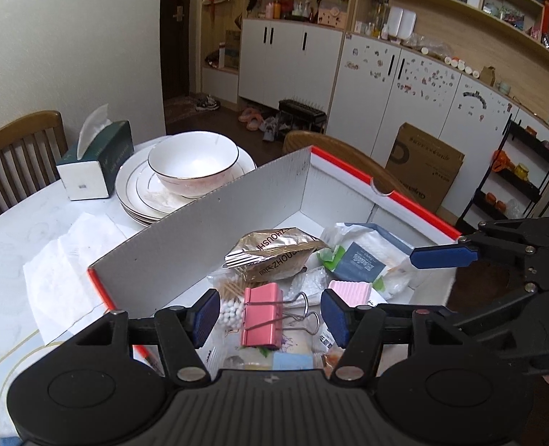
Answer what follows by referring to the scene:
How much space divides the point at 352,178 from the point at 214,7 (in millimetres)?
2938

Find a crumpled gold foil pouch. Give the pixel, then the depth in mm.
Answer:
[274,257], 230 mm

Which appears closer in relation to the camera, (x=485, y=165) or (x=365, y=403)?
(x=365, y=403)

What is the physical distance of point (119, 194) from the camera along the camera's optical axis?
305 millimetres

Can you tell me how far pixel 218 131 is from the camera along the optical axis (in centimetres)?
221.5

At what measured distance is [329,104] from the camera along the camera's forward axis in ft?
6.04

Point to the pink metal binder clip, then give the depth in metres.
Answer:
[261,314], 0.207 metres

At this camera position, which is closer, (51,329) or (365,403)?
(365,403)

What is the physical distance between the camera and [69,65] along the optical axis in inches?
25.92

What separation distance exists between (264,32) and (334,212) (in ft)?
7.14

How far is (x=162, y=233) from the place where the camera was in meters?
0.21

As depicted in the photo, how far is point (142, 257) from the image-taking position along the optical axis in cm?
20.3

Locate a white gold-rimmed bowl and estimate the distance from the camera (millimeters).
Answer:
(193, 166), 353 millimeters

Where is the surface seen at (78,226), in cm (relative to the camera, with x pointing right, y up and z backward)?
(-28.8, -0.3, -32.1)

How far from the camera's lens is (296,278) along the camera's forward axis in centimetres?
27.1

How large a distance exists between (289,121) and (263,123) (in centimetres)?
26.0

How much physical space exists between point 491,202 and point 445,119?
0.59m

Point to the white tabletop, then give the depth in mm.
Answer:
(40,221), 318 mm

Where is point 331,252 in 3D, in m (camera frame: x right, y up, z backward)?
(0.059, -0.030, -0.273)

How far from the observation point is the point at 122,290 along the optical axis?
20.1 cm

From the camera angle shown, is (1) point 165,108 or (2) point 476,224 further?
(1) point 165,108

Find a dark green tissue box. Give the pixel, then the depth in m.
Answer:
(97, 159), 0.325 m
